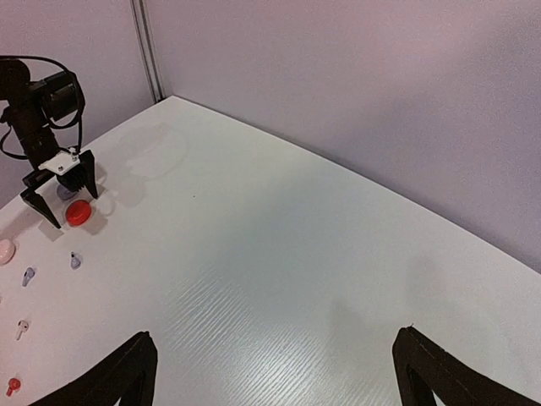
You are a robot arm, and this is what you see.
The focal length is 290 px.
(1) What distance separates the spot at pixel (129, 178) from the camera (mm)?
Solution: 476 millimeters
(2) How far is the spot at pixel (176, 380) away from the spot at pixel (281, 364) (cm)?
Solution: 11.4 centimeters
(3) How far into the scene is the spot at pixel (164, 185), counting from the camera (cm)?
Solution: 46.1 centimeters
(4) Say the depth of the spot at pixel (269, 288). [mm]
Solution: 332 millimeters
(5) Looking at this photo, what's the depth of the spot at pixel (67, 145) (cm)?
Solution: 58.2 centimeters
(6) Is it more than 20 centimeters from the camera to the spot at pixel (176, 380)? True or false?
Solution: true
